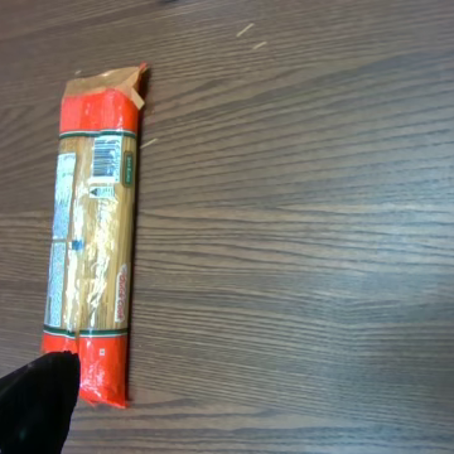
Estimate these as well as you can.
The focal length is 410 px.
Would you mind estimating how wide the long orange-ended pasta packet is? (Unit: cm) roughly 7.7 cm
Along its longest axis, how long is the long orange-ended pasta packet? (Unit: cm) roughly 30.1 cm
